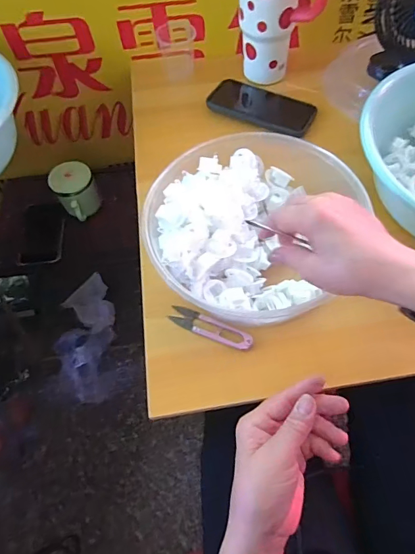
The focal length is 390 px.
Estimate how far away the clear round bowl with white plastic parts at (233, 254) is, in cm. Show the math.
Opposite edges: (141, 208), (372, 208)
Real size ≈ 26.4 cm
Size in the image = 372 - 141 = 231 px
Distance from the camera = focal length · real size / size in the image = 390 · 26.4 / 231 = 44.6 cm
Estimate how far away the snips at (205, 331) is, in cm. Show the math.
Opposite edges: (171, 314), (253, 346)
Real size ≈ 10.0 cm
Size in the image = √((253 - 171)² + (346 - 314)²) = 88 px
Distance from the camera = focal length · real size / size in the image = 390 · 10.0 / 88 = 44.3 cm
